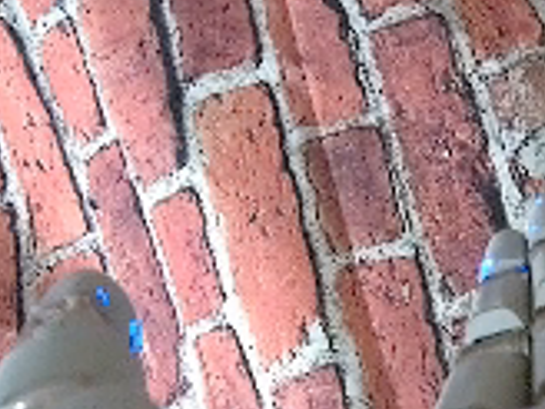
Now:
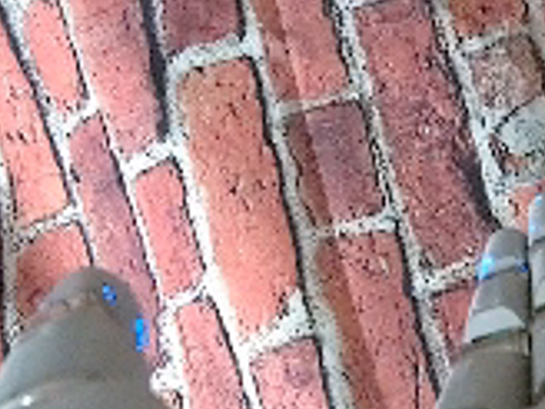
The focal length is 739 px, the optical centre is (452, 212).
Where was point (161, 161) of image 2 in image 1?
[179, 189]
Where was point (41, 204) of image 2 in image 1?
[60, 231]
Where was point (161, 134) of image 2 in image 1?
[179, 162]
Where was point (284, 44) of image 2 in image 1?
[300, 70]
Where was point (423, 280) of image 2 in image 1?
[444, 307]
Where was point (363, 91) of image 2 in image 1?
[381, 115]
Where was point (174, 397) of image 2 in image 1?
out of view
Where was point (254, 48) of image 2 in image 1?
[270, 74]
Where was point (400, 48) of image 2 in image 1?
[417, 71]
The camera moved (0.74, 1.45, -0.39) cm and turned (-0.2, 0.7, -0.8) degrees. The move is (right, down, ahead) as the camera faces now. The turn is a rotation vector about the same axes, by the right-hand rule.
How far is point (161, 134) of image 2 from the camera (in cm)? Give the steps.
In image 1: (179, 162)
Lens distortion: small, but non-square pixels can throw off triangulation
Depth by eye ≈ 52.4 cm
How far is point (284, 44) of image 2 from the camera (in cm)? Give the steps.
In image 1: (300, 70)
Lens distortion: small, but non-square pixels can throw off triangulation
Depth by eye ≈ 54.3 cm
